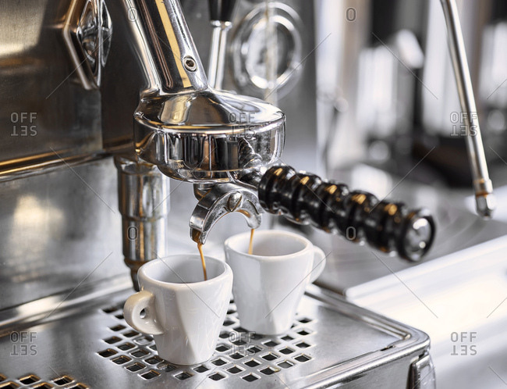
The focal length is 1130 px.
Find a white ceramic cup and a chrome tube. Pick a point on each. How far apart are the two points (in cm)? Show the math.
White ceramic cup: at (181, 306), depth ≈ 71.7 cm
Chrome tube: at (143, 212), depth ≈ 78.7 cm
Gap in the image plane ≈ 6.6 cm
Depth gap = 78.7 − 71.7 = 7.0 cm
Straight-line distance = √(gap in the image plane² + depth gap²) = √(6.6² + 7.0²) = 9.6 cm
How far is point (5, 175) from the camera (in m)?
0.770
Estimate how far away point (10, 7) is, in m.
0.752
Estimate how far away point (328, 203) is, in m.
0.642
